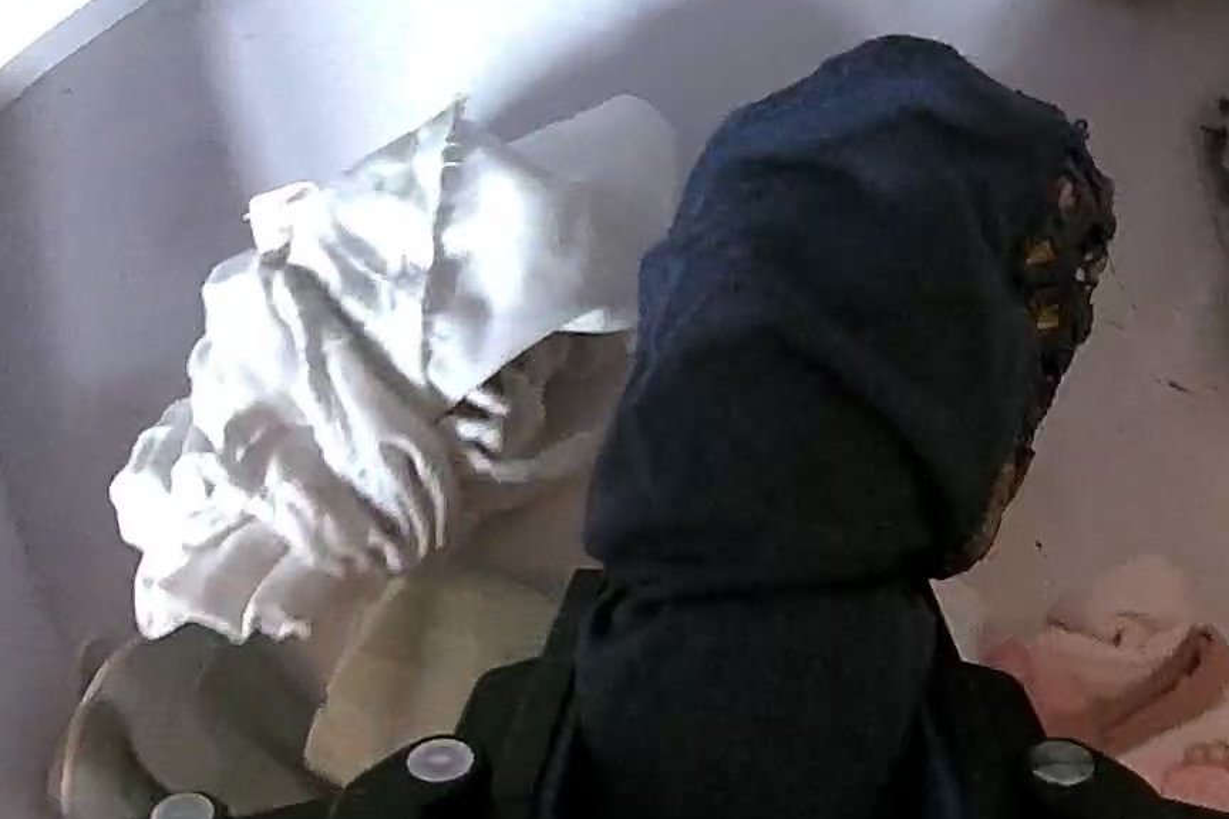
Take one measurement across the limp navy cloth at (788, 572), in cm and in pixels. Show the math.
Real size ~ 4.0 cm
Edges: (588, 519), (934, 612)
Size in pixels = sqrt((934 - 588)**2 + (612 - 519)**2) = 358 px
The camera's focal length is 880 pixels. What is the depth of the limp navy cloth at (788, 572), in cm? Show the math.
Distance from the camera = focal length * real size / size in pixels = 880 * 4.0 / 358 = 9.8 cm
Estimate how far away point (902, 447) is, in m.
0.093
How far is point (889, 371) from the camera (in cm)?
9.2
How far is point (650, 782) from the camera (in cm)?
7.8
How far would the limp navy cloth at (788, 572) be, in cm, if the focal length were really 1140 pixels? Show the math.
Distance from the camera = focal length * real size / size in pixels = 1140 * 4.0 / 358 = 12.7 cm
